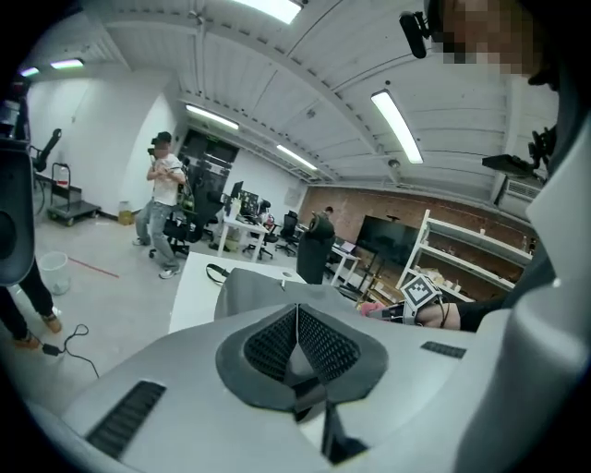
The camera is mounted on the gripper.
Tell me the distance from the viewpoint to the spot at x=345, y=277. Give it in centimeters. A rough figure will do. 342
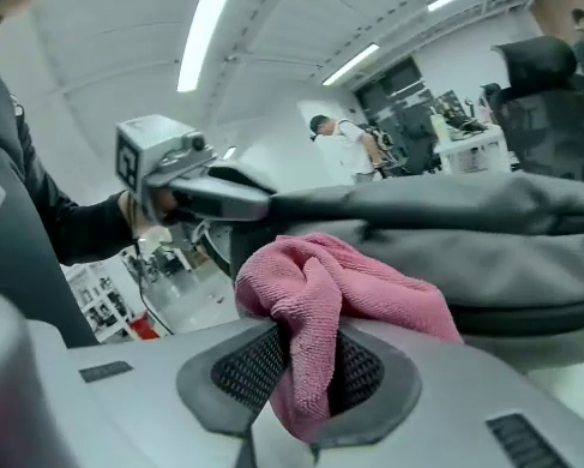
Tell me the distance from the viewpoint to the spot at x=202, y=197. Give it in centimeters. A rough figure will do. 16
